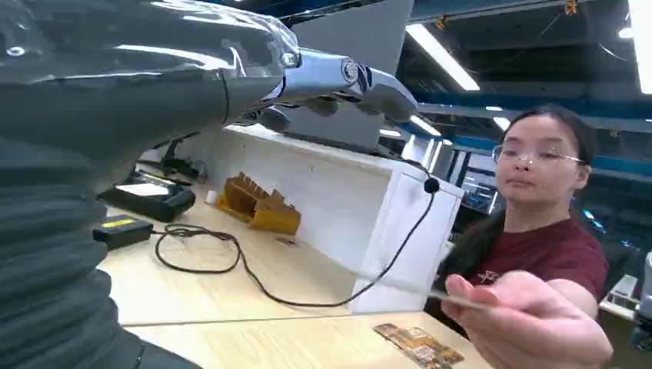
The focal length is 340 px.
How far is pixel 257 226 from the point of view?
2.733ft

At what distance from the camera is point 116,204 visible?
62.8 cm

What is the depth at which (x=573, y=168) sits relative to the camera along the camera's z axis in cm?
60.1
